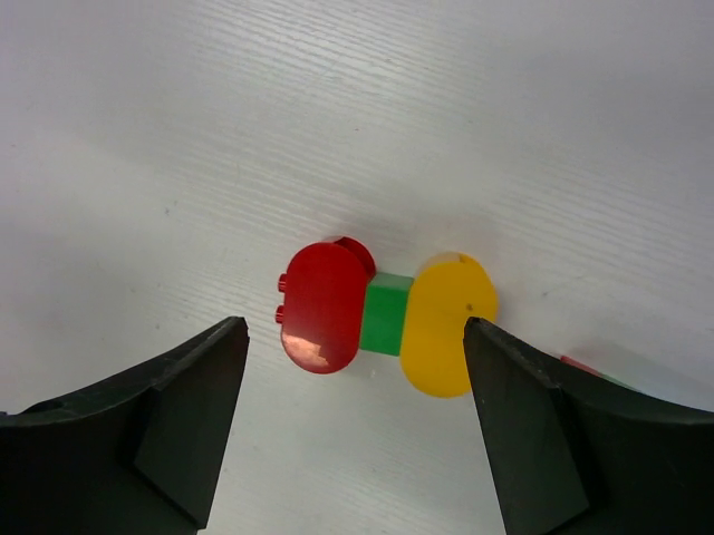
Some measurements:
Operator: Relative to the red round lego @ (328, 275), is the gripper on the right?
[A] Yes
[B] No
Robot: [A]
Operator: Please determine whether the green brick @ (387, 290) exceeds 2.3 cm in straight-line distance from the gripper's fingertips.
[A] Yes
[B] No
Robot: [A]
